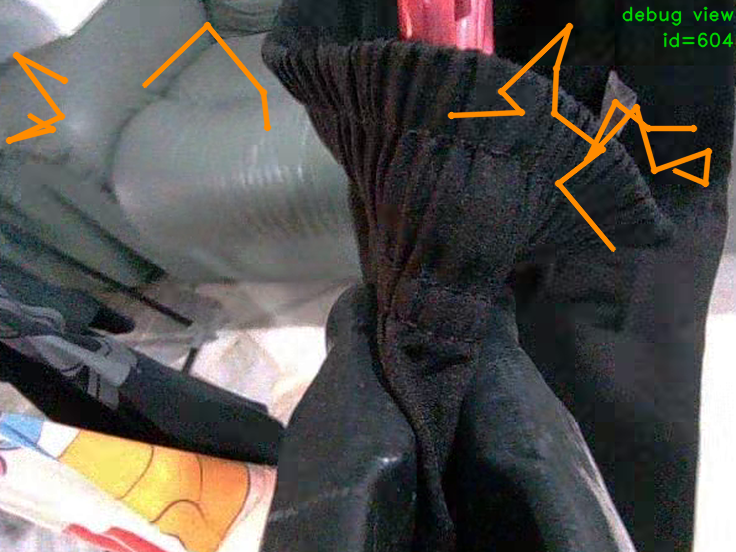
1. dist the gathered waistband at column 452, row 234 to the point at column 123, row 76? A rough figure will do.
103 cm
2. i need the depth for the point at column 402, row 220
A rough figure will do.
6 cm or so.
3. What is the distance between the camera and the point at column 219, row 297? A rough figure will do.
Approximately 120 cm.
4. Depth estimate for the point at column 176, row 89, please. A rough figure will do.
Around 97 cm.
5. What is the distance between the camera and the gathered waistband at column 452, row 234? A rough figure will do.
I'd estimate 6 cm.
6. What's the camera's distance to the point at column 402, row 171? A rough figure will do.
About 6 cm from the camera.
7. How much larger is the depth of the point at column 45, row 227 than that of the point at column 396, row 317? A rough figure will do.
About 94 cm.
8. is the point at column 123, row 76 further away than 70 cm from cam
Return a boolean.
True
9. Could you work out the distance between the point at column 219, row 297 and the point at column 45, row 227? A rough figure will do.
It comes to 38 cm.
